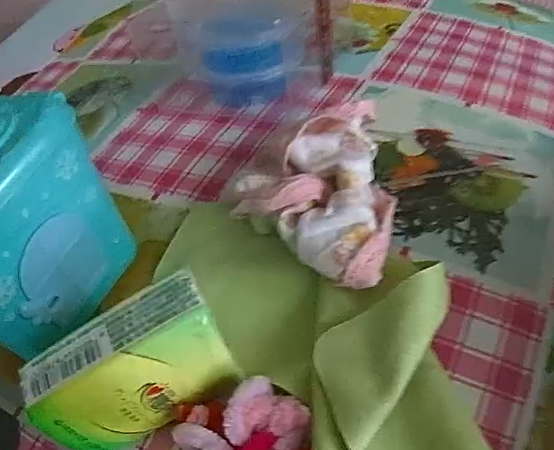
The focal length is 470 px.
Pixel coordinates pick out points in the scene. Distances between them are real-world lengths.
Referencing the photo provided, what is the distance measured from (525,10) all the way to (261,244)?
334 millimetres

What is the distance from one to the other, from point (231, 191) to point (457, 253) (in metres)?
0.093

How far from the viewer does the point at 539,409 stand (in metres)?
0.132

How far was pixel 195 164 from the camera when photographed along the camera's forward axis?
9.48 inches

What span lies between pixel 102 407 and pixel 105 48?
34.3cm

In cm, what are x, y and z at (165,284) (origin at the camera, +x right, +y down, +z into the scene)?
(-3.3, 1.6, 13.3)

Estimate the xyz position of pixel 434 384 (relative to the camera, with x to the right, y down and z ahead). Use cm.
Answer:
(5.0, 5.0, 13.6)

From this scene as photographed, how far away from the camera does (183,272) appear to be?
13.5 cm

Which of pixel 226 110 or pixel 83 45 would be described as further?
pixel 83 45

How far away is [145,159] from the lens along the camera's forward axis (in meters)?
0.252

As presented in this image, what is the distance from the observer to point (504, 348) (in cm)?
14.9

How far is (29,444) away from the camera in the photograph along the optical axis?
0.154m

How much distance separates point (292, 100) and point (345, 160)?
0.111 meters

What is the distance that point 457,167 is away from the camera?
0.213 m

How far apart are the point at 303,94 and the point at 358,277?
0.509ft

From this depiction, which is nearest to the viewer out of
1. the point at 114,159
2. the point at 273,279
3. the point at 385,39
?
the point at 273,279

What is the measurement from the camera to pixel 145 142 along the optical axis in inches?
10.35

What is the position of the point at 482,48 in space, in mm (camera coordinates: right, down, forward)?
(136, -136, 295)

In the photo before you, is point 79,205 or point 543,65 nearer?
point 79,205

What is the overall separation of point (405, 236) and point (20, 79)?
378 millimetres

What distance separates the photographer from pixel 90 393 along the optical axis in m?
0.121

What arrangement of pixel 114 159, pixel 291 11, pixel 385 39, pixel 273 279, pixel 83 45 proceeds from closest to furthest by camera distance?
pixel 273 279
pixel 291 11
pixel 114 159
pixel 385 39
pixel 83 45

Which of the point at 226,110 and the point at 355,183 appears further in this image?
the point at 226,110
